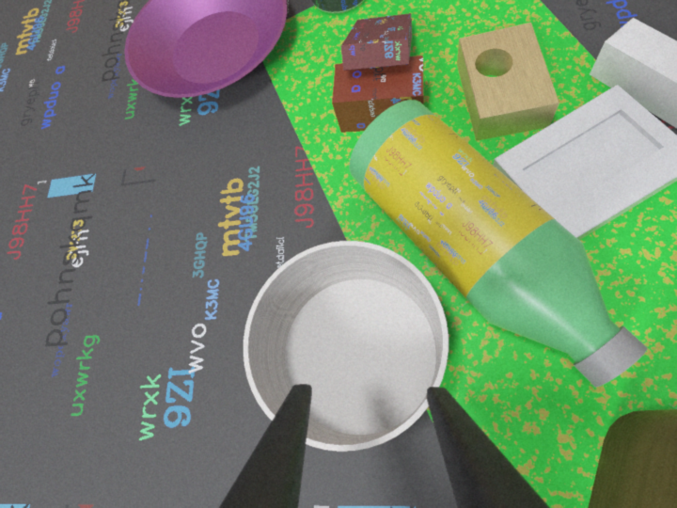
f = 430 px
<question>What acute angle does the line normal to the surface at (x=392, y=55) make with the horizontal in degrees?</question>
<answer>32 deg</answer>
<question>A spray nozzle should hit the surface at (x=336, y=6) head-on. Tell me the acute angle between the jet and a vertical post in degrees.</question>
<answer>90 deg</answer>
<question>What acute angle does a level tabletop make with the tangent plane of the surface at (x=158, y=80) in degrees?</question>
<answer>39 deg</answer>
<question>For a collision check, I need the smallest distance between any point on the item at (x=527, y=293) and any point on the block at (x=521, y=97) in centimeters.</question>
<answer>2.6 cm</answer>
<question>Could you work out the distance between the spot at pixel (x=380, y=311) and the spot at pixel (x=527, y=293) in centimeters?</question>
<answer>9.2 cm</answer>
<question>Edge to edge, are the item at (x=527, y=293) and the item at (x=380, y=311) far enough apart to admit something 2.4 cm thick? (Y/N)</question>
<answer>N</answer>
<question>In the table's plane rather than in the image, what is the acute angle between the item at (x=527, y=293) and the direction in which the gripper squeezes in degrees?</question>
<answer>52 deg</answer>
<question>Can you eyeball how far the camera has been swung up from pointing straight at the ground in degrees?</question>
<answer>23 deg</answer>
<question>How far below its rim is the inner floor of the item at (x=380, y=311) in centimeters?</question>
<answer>5.4 cm</answer>
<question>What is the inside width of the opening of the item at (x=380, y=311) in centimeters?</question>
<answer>9.7 cm</answer>
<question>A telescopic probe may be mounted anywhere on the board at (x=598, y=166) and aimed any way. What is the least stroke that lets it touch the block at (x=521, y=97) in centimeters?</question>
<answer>0.5 cm</answer>
